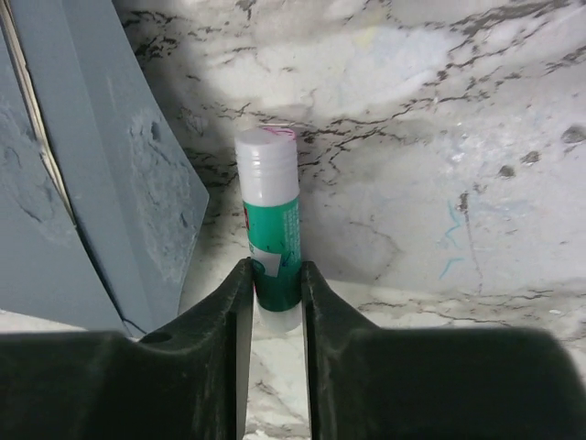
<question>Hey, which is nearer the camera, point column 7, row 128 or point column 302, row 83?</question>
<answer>point column 302, row 83</answer>
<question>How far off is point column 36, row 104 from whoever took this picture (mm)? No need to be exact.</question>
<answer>139</answer>
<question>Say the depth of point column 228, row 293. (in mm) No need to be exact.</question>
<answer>107</answer>
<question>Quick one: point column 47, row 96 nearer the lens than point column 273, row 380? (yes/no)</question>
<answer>Yes.</answer>
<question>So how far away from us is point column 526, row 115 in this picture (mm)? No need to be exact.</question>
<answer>104</answer>
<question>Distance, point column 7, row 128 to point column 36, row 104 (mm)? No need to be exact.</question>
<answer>22</answer>
